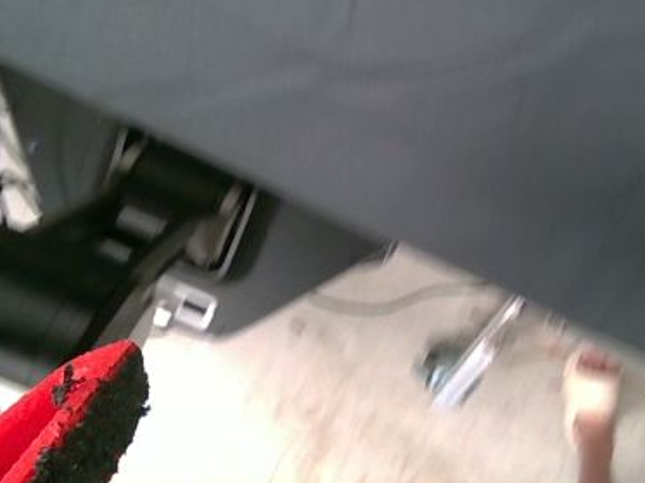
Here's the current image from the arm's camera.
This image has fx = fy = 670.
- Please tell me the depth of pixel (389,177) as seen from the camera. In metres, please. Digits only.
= 0.288
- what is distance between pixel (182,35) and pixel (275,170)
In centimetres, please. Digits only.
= 6.8
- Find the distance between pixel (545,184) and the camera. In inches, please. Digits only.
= 10.9
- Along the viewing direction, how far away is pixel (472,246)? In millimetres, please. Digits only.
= 297
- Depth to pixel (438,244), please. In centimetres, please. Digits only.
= 30.1
